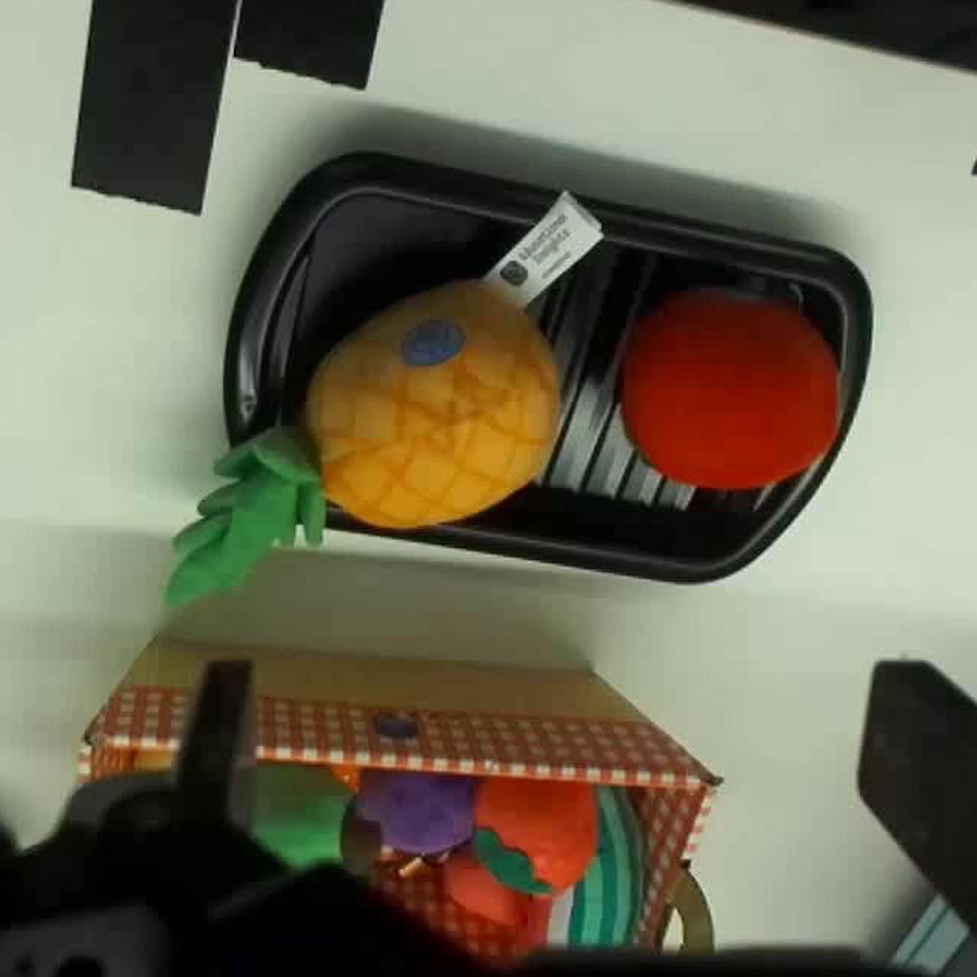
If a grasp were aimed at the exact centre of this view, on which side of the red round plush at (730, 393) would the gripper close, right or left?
left
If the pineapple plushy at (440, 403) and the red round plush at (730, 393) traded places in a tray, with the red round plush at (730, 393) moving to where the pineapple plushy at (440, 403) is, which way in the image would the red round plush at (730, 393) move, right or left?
left
